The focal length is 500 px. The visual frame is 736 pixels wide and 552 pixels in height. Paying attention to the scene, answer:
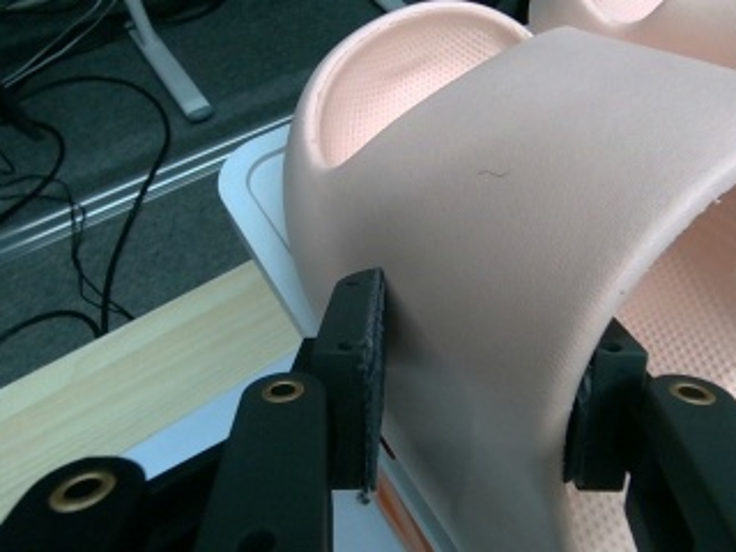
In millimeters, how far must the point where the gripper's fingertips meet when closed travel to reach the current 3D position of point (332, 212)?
37

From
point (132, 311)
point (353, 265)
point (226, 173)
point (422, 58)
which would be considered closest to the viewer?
point (353, 265)

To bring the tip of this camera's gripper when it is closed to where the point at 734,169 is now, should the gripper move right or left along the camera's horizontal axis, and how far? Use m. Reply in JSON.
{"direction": "right", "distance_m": 0.028}

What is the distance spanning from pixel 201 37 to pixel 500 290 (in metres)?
1.776

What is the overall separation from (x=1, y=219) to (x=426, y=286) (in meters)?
1.466

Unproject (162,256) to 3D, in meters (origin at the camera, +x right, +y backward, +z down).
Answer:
(-0.472, -1.199, -0.045)

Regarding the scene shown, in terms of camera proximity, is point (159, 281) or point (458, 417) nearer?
point (458, 417)

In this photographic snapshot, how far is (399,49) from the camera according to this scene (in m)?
0.152

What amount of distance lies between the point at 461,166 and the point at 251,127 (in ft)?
4.609

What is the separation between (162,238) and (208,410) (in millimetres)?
1007

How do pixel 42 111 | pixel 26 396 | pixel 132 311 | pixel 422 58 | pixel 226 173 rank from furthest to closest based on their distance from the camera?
pixel 42 111 > pixel 132 311 > pixel 26 396 > pixel 226 173 > pixel 422 58

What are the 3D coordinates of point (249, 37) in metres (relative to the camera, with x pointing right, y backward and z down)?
(-0.367, -1.598, -0.747)

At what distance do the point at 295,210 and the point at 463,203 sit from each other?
0.068 metres

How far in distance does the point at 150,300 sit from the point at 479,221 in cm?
117.7

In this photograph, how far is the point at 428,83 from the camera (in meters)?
0.153

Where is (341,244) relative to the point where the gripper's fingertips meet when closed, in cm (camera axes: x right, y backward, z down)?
(-2.5, -0.2, -1.5)

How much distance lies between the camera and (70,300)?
1.151 m

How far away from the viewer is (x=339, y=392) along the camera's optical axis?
0.237 feet

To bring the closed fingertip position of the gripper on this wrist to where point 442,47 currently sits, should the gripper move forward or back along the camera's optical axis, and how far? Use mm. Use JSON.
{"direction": "forward", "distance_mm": 43}

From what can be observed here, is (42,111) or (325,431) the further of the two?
(42,111)

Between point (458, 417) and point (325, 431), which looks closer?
point (325, 431)

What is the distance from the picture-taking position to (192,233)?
4.028 ft

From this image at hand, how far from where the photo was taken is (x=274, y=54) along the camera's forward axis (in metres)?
1.555

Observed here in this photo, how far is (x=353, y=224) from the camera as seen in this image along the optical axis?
11.0cm

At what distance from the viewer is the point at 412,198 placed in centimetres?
9.5

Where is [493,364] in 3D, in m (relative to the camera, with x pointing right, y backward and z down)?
(0.020, -0.076, 0.014)

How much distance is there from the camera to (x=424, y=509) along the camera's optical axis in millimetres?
100
